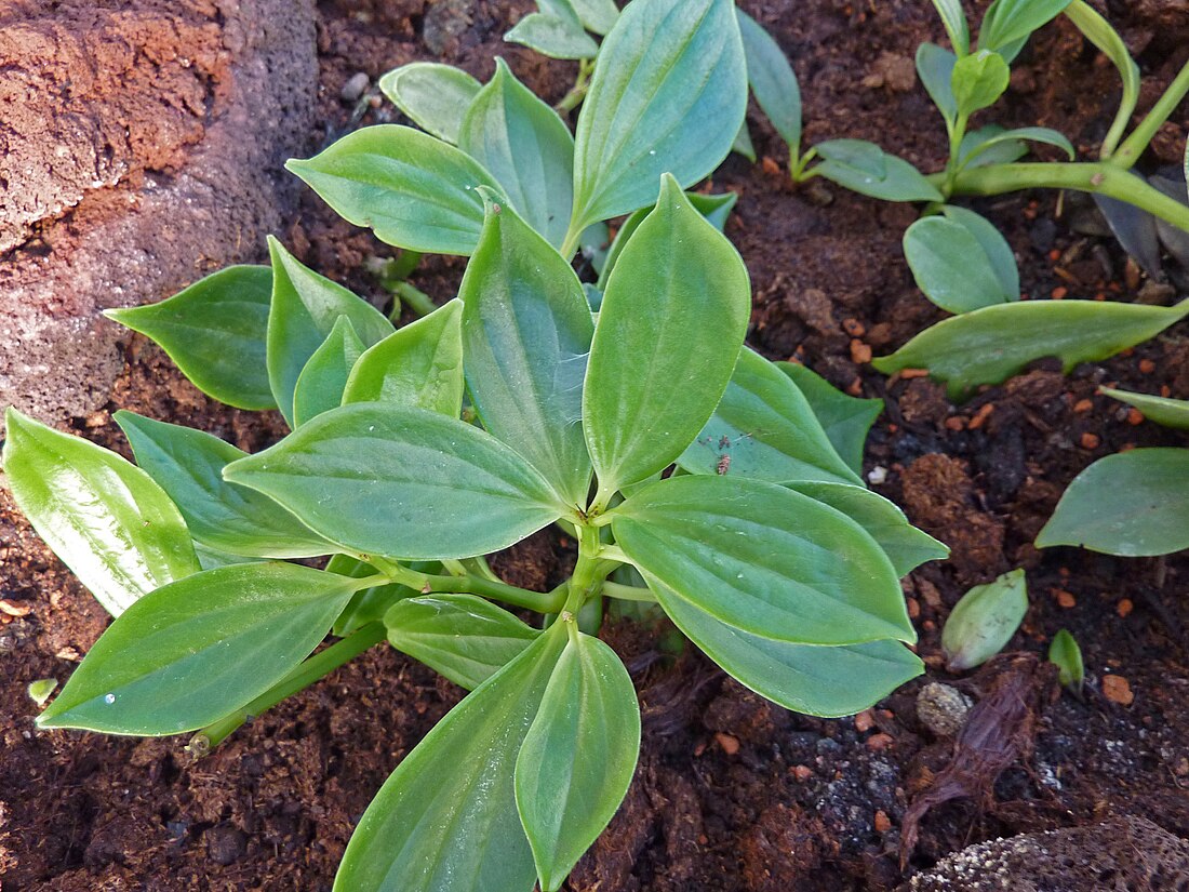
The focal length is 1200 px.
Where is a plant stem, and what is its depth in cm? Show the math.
Position in the image: (292, 684)
Edges: (187, 748), (382, 625)
Size in pixels = √((382 − 187)² + (748 − 625)²) = 231 px
Real size ≈ 5.3 cm
Distance from the camera = focal length × real size / size in pixels = 1200 × 5.3 / 231 = 27.5 cm
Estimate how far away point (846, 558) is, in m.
0.215
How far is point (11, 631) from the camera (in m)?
0.296
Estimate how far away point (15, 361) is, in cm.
29.8
